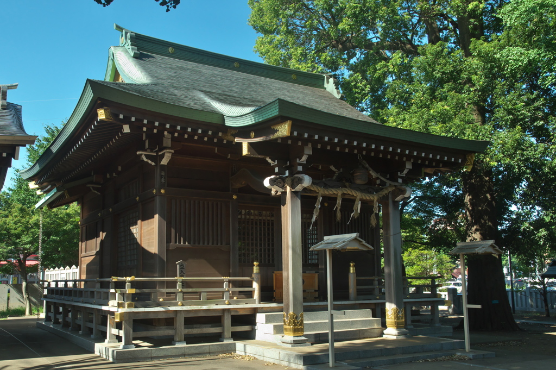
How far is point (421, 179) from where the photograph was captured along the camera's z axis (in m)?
13.1

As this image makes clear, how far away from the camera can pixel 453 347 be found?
34.3ft

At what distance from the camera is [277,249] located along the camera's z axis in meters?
12.7

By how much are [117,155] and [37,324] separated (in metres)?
7.62

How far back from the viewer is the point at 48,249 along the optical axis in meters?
27.3

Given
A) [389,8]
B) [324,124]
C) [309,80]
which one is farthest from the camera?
[389,8]

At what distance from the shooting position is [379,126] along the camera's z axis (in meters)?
10.4

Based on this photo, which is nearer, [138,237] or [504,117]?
[138,237]

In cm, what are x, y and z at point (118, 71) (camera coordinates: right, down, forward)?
(-505, -358, 1495)

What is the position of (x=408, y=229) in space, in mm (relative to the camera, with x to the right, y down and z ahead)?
(6082, 2057, 22078)

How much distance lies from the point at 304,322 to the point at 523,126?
33.9ft

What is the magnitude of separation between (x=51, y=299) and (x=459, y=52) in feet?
54.9

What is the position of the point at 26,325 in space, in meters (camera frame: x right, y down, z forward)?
(-9.46, 5.26, 17.73)

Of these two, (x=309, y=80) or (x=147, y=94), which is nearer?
(x=147, y=94)

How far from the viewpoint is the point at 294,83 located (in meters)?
18.1

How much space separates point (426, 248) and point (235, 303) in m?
13.8

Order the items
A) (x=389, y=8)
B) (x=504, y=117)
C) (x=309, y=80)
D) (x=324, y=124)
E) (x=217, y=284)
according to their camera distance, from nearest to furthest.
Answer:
(x=324, y=124), (x=217, y=284), (x=504, y=117), (x=309, y=80), (x=389, y=8)

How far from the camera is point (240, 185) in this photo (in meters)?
11.9

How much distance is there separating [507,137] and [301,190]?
8.04 m

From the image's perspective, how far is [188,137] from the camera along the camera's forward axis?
1063cm

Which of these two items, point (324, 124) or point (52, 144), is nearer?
point (324, 124)

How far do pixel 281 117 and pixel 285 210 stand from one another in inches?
81.6

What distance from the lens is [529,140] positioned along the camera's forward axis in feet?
48.8
